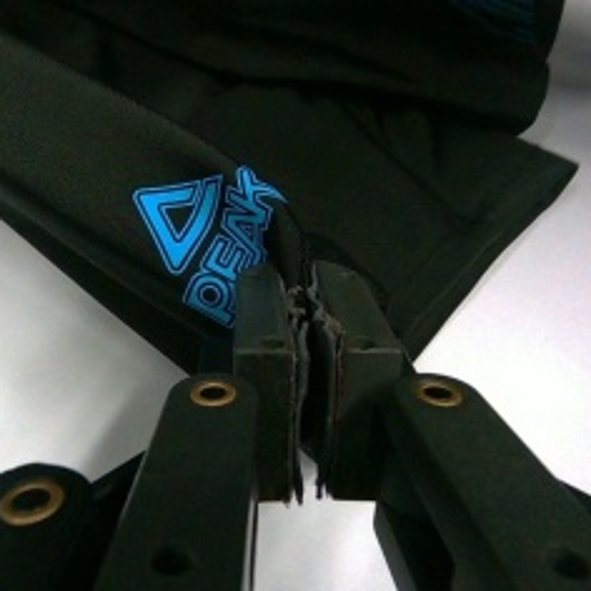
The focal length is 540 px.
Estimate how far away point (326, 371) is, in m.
0.08
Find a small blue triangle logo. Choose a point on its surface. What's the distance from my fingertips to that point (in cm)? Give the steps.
Where the fingertips would meet: at (292, 321), depth: about 11.2 cm
Small blue triangle logo: at (179, 234), depth: about 13.0 cm
Forward = object depth - fingertip depth = 13.0 - 11.2 = 1.8 cm
Right of the fingertips: about -2.5 cm
Down from the fingertips: about -2.0 cm
Total distance = sqrt(forward^2 + right^2 + down^2) = sqrt(1.8^2 + (-2.5)^2 + (-2.0)^2) = 3.7 cm
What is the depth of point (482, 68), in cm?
20.1
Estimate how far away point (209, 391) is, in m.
0.07
